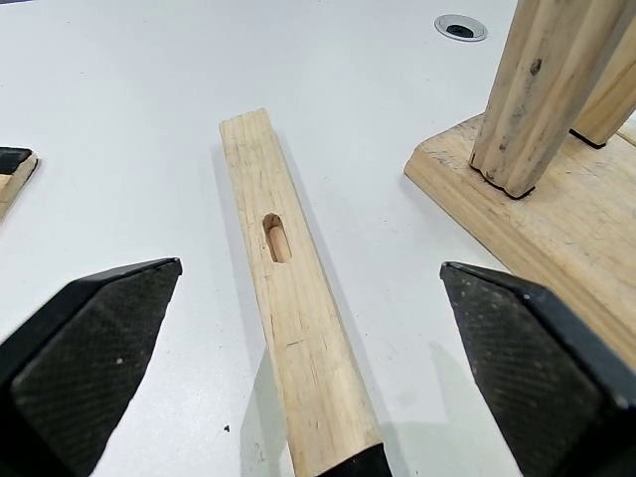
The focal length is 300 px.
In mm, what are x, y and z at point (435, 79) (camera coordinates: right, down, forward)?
(111, -163, 283)

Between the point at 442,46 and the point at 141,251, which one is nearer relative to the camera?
the point at 141,251

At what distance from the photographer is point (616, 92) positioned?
0.593ft

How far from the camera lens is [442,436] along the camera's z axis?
0.140 meters

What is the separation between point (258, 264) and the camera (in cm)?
15.6

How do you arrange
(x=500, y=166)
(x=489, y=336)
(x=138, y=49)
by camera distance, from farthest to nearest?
(x=138, y=49) → (x=500, y=166) → (x=489, y=336)

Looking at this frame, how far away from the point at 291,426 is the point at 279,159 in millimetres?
151

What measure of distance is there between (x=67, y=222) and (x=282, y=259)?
0.456 ft

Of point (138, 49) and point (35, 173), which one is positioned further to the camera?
point (138, 49)

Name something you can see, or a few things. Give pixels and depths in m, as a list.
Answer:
- leg (289, 289): 0.147 m

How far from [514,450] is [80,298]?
0.098 metres

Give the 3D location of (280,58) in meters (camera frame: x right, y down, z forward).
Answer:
(-0.034, -0.184, 0.284)

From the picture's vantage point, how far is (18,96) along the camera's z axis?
9.35 inches

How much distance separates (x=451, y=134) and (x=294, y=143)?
0.112 meters

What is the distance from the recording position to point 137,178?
20.4cm

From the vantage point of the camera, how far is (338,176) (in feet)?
0.708

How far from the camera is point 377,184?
0.215 m

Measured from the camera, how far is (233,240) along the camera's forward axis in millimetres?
185
